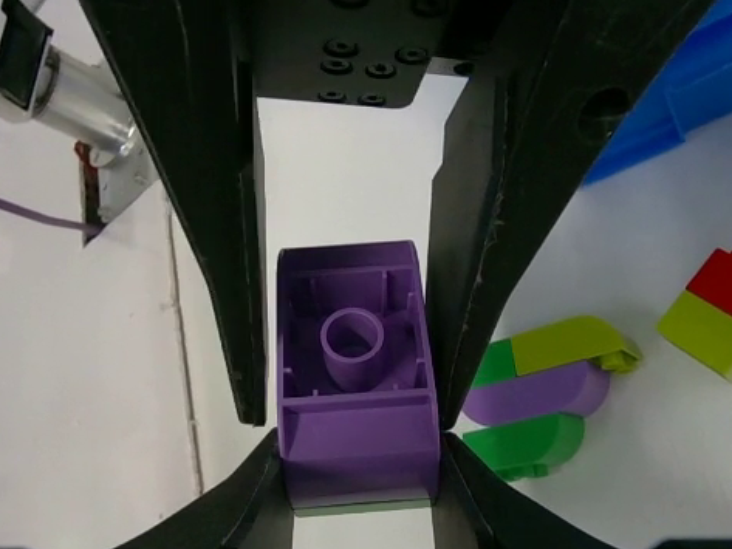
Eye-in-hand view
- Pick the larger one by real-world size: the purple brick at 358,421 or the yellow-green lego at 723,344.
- the purple brick
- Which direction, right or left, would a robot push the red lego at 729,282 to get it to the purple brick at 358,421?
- left
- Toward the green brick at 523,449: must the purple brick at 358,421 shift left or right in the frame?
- right
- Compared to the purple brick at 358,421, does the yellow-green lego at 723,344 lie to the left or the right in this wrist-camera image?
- right
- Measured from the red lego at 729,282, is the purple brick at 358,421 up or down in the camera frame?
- down
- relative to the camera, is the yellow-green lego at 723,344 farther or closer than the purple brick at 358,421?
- farther
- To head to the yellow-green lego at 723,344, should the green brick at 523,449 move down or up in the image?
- up
